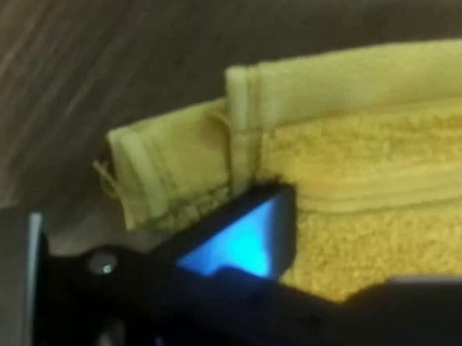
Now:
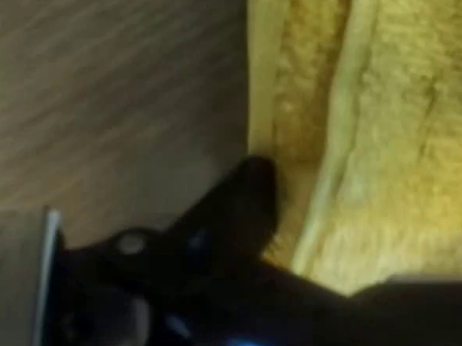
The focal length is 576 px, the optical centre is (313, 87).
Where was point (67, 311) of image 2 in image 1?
on the gripper
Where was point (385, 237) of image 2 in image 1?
out of view
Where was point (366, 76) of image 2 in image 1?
out of view
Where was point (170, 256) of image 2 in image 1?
on the gripper
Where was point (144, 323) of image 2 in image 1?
on the gripper
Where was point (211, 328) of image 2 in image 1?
on the gripper
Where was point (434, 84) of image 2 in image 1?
out of view
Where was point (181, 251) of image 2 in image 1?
on the gripper
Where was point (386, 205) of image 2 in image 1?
out of view
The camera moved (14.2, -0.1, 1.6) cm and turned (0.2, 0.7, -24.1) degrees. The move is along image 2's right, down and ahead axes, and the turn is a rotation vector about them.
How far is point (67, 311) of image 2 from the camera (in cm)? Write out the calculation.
Same point in image 1: it moves with the camera, so can't triangulate
Depth by eye ≈ 8.9 cm
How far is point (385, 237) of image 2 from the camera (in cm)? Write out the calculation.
Same point in image 1: out of view, so can't triangulate
Depth by eye ≈ 13.8 cm
